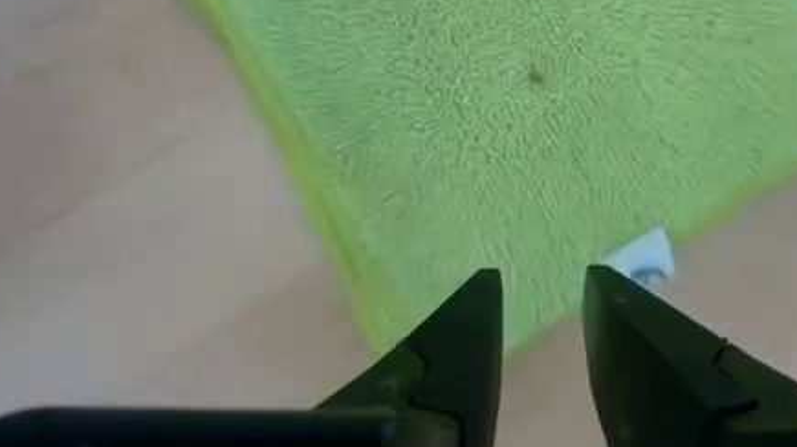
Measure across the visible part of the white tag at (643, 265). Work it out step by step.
Actual size: about 1.4 cm
Edge pixels: (630, 242), (655, 285)
Size in pixels = sqrt((655 - 630)^2 + (285 - 242)^2) = 50 px
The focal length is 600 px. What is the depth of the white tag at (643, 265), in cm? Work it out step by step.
Depth = focal length * actual size / size in pixels = 600 * 1.4 / 50 = 16.8 cm
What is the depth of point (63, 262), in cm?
14.4
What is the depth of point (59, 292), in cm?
14.4
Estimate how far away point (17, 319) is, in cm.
14.2
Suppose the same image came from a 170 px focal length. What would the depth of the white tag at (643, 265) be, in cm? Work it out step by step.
Depth = focal length * actual size / size in pixels = 170 * 1.4 / 50 = 4.8 cm
